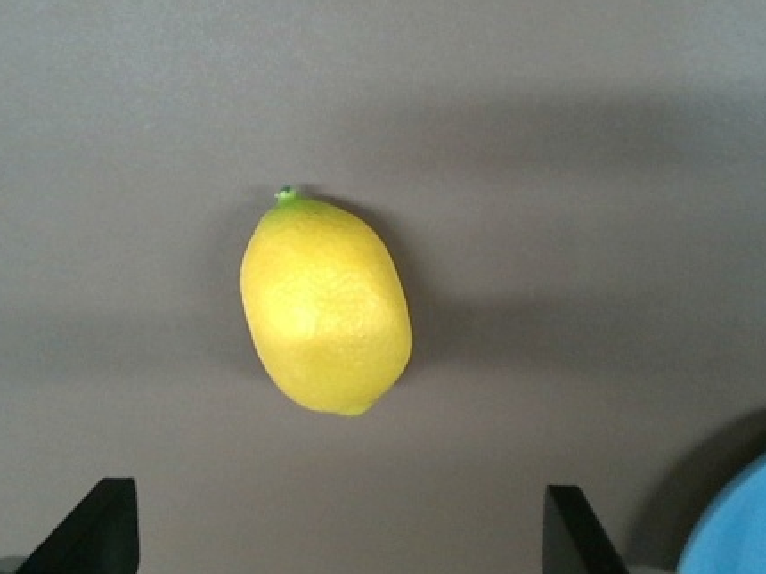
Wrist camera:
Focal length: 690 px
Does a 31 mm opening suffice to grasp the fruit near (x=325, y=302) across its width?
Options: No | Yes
No
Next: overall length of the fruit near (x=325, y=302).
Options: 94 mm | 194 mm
94 mm
